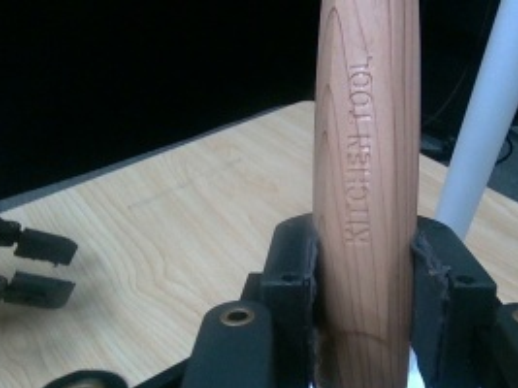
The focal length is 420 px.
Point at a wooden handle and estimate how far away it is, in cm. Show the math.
Position in the image: (367, 117)
Edge pixels: (315, 207), (416, 207)
Size in pixels = 416 - 315 = 101 px
True size ≈ 2.3 cm
Distance = focal length * true size / size in pixels = 420 * 2.3 / 101 = 9.6 cm
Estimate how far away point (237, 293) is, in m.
0.376
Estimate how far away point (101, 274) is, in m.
0.388
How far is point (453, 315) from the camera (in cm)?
7.5
